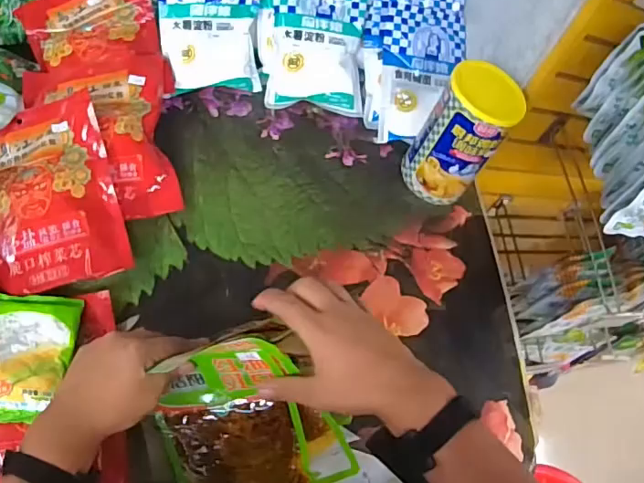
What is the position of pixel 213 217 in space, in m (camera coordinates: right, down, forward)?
(-0.133, -0.030, 0.688)

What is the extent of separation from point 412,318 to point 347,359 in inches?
10.68

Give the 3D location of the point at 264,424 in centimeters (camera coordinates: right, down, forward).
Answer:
(-5.1, 17.1, 50.7)

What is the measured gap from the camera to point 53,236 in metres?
0.568

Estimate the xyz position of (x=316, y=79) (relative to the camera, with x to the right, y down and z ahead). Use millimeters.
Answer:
(-4, -237, 806)

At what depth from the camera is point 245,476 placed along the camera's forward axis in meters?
0.514

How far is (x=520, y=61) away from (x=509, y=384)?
0.425 m

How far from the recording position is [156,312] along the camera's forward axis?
0.611 m

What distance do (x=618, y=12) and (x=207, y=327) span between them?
2.014ft

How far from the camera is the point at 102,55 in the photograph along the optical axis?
0.699 m

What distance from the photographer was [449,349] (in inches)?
27.59

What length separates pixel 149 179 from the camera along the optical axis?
664mm

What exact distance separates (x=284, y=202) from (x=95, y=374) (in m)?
0.369

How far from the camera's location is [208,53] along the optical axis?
2.466ft

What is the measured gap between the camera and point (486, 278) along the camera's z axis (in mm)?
769

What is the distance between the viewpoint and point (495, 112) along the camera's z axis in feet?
2.128
